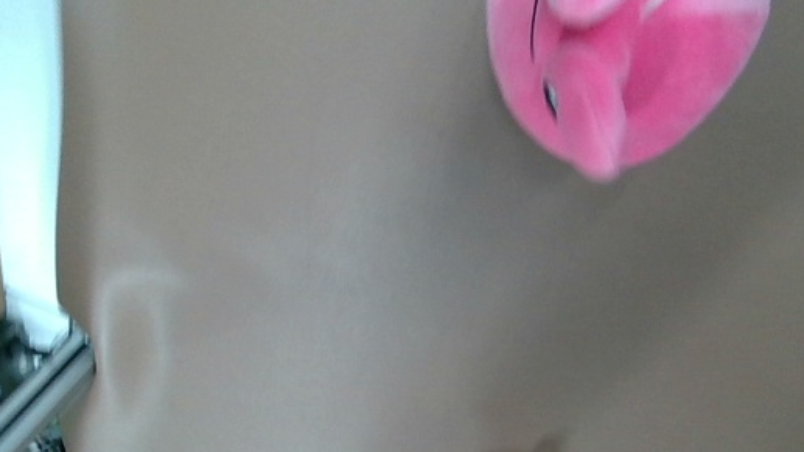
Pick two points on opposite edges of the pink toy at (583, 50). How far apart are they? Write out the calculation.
True size ≈ 14.6 cm
Opposite edges: (489, 50), (753, 50)
Apparent size = 753 - 489 = 264 px
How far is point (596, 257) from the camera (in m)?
0.531
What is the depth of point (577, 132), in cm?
29.1
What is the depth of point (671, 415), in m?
0.624
